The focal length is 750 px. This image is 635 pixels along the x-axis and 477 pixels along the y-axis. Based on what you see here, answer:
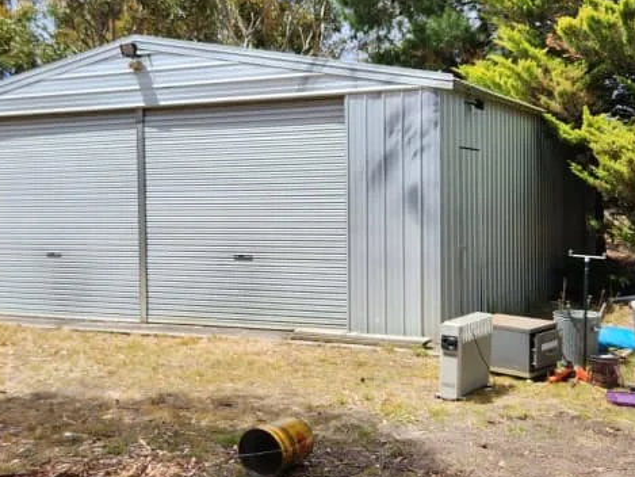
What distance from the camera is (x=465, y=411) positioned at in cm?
553

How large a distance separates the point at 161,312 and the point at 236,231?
1489 millimetres

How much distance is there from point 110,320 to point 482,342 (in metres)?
5.37

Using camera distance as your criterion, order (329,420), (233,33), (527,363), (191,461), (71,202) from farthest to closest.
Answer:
(233,33), (71,202), (527,363), (329,420), (191,461)

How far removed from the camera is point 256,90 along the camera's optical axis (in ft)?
28.5

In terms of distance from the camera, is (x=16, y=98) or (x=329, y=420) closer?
(x=329, y=420)

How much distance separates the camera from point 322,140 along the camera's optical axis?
8.52m

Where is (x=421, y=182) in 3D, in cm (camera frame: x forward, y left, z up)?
(788, -108, 58)

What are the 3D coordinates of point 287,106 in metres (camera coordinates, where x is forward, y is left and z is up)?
(8.68, 0.35, 1.52)

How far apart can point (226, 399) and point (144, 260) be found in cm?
409

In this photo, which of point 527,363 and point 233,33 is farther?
point 233,33

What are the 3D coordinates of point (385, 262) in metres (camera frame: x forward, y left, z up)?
(8.12, -0.72, -0.26)

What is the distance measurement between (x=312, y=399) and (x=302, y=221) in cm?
316

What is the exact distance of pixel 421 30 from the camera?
1565 cm

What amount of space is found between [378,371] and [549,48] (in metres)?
6.78

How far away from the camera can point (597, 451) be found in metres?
4.68

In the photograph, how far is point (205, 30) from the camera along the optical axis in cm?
2117

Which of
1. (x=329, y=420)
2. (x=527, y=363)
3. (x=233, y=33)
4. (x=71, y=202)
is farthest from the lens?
(x=233, y=33)

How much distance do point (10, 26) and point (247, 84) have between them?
1286cm

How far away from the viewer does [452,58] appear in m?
16.1

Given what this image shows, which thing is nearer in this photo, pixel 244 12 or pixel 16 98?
pixel 16 98

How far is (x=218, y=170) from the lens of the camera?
907 cm

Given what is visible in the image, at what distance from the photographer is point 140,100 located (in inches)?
367
